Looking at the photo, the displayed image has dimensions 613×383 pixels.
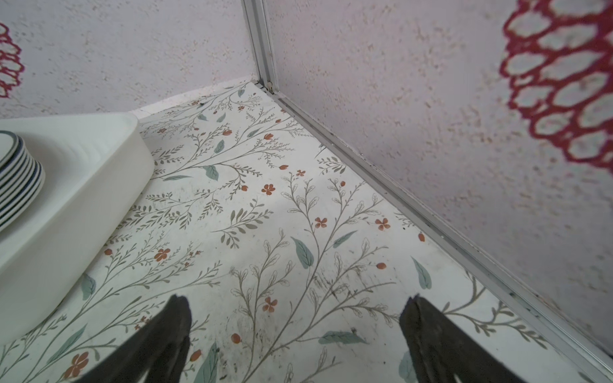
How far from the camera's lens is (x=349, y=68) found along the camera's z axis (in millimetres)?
310

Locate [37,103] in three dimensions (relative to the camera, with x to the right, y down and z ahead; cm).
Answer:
(-47.3, -14.4, 37.6)

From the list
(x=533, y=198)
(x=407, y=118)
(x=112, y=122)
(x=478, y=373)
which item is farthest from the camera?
(x=112, y=122)

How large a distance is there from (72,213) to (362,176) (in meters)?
0.284

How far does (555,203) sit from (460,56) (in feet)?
0.437

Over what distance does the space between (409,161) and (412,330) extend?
0.742 feet

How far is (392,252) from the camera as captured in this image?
207 mm

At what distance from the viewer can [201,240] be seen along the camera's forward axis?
9.23 inches

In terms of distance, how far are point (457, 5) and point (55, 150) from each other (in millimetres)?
526

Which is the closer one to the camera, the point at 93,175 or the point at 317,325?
the point at 317,325

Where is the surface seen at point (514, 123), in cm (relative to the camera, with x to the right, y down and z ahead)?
(16.5, -5.1, 17.9)

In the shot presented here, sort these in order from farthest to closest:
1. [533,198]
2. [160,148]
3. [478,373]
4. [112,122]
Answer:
[160,148], [112,122], [533,198], [478,373]

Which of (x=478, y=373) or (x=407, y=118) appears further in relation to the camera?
(x=407, y=118)

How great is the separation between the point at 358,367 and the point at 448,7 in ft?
0.884

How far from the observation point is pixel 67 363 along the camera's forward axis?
0.174m

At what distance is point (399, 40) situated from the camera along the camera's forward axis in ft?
0.760

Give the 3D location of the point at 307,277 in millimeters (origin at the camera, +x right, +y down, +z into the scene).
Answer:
(1, 70, 200)

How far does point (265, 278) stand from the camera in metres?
0.203

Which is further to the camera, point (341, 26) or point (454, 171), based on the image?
point (341, 26)

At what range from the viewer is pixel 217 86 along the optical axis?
0.513 meters

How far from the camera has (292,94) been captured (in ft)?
1.620

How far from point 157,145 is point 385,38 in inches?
14.14

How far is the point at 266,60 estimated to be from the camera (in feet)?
1.661
